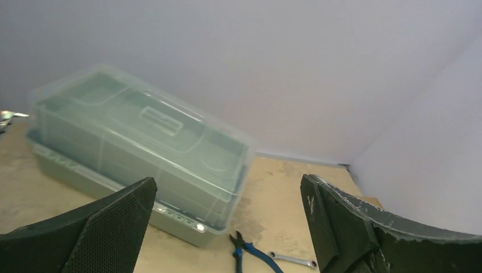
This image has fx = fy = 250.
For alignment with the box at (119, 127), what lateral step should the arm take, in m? Left by 0.209 metres
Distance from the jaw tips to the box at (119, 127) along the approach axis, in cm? About 21.6 centimetres
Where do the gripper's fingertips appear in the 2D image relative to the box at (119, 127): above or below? Below
